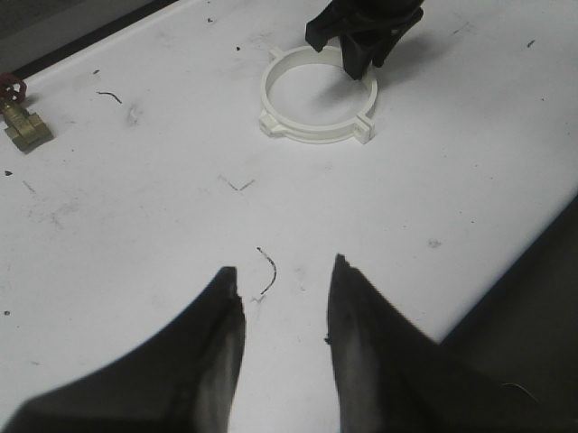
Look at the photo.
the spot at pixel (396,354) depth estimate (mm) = 77
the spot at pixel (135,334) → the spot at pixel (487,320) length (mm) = 269
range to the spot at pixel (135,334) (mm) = 343
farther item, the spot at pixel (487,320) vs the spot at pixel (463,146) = spot at pixel (463,146)
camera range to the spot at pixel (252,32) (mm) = 528
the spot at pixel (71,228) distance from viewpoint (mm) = 394
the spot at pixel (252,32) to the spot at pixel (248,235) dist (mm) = 271
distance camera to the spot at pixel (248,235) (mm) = 385
